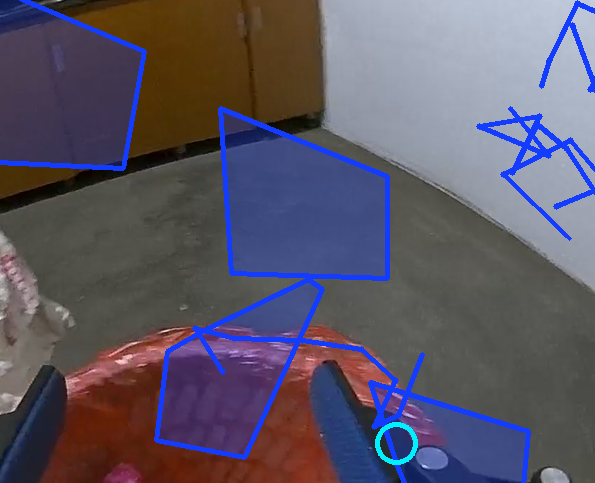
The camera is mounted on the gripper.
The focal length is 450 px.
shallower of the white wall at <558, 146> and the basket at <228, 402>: basket
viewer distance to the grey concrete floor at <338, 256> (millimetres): 1287
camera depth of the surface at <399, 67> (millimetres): 1599
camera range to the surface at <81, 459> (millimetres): 268
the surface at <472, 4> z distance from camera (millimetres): 1216
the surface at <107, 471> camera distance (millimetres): 291
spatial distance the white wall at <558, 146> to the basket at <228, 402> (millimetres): 1216
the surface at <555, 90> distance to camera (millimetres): 1088
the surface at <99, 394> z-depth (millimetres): 279
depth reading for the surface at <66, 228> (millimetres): 1420
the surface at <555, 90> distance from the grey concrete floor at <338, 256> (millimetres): 812
